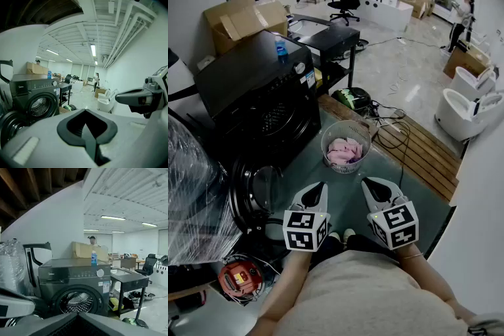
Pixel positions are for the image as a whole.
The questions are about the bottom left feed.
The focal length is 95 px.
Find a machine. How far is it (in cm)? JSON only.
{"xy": [72, 287], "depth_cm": 72.2}
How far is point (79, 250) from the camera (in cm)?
131.4
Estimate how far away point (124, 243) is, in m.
5.34
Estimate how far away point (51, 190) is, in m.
1.40
